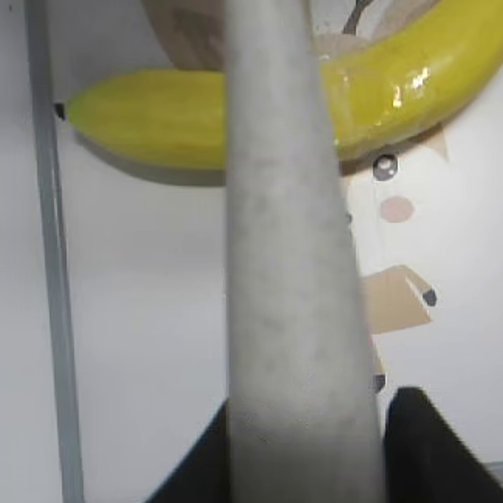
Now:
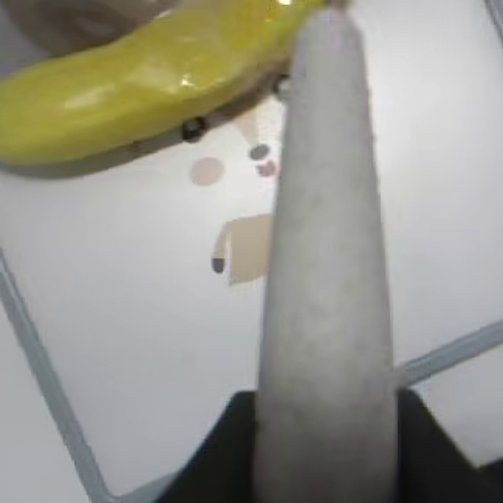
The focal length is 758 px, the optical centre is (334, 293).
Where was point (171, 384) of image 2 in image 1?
[180, 412]
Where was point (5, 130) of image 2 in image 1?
[113, 121]
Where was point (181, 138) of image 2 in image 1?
hidden
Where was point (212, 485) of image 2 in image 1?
on the gripper
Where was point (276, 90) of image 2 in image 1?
[375, 167]
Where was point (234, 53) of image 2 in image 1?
[354, 121]
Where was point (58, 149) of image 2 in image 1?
[155, 154]
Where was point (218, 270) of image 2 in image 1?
hidden
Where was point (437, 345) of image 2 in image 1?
hidden
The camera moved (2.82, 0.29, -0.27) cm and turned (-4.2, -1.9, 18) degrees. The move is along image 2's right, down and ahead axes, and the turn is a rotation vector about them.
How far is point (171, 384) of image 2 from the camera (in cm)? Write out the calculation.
Match in image 1: (180, 412)
Lens distortion: small
Without the rotation = (180, 412) rotated by (4.2, 1.9, -18) degrees = (242, 393)
Parallax in x = 242 − 171 = 71 px
Pixels from centre = 242 − 334 = -92 px
Depth = (focal length × move right − pixels from centre × move ahead) / parallax = (758 × 2.82 − (-92) × (-0.27)) / 71 = (2137.56 − 24.84) / 71 = 2112.72 / 71 = 29.8 cm
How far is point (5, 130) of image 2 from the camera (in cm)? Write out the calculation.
Match in image 1: (113, 121)
Lens distortion: small
Without the rotation = (113, 121) rotated by (4.2, 1.9, -18) degrees = (85, 138)
Parallax in x = 85 − 5 = 80 px
Pixels from centre = 85 − 334 = -249 px
Depth = (focal length × move right − pixels from centre × move ahead) / parallax = (758 × 2.82 − (-249) × (-0.27)) / 80 = (2137.56 − 67.23) / 80 = 2070.33 / 80 = 25.9 cm
